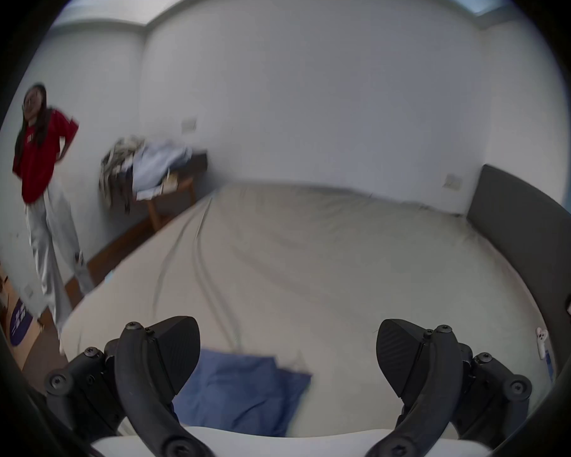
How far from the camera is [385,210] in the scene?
1.01 m

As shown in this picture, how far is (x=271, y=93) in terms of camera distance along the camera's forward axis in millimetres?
1002

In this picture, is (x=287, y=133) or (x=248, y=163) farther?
(x=248, y=163)

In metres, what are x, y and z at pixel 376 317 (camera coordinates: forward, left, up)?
(0.398, -0.242, -0.237)

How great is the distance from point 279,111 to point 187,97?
85.6 cm

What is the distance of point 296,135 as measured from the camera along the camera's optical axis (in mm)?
1120

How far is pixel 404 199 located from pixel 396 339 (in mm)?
1366

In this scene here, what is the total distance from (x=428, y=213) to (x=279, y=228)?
3.627 feet

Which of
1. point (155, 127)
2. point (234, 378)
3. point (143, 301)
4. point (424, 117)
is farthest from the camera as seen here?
point (155, 127)

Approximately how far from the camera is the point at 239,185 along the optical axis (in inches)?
50.58

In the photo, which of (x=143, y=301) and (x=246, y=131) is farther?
(x=246, y=131)

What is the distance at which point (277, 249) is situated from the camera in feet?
2.12

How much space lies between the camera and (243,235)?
71.5 cm

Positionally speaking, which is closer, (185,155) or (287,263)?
(287,263)

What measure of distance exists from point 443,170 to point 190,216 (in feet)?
5.51

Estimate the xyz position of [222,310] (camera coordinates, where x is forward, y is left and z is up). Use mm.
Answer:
(412, 163, -210)

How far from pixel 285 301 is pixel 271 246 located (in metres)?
0.25

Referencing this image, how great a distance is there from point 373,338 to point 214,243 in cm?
61.4

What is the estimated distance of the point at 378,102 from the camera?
86.6 cm

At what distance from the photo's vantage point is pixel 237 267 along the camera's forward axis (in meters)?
0.55

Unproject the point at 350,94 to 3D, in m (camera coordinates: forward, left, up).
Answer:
(0.893, -0.409, 0.861)

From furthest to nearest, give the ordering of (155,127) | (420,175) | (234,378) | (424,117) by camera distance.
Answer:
(155,127) > (420,175) > (424,117) > (234,378)

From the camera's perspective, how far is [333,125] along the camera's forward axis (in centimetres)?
102.7
